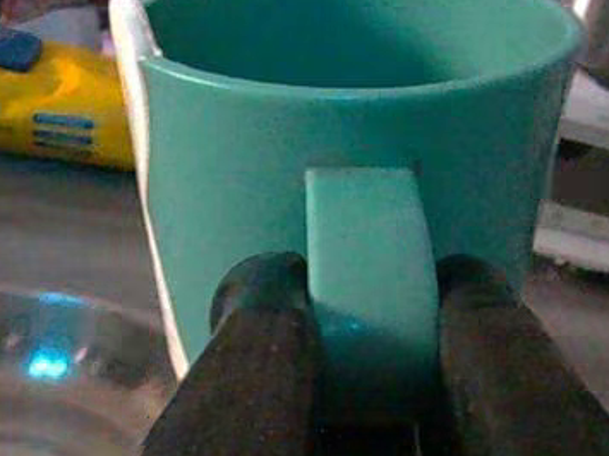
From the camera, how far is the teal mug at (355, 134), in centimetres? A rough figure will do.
9 cm
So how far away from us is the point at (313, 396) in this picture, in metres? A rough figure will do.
0.07 m
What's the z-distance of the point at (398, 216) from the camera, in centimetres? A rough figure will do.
9 cm
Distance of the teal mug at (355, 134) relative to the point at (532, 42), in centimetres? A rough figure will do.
7 cm
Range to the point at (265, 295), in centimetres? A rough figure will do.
8 cm
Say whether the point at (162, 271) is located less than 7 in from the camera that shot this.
yes
